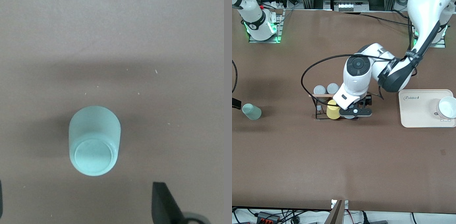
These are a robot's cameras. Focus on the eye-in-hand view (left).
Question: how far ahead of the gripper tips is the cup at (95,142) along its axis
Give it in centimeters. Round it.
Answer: 13 centimeters

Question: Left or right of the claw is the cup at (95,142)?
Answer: Right

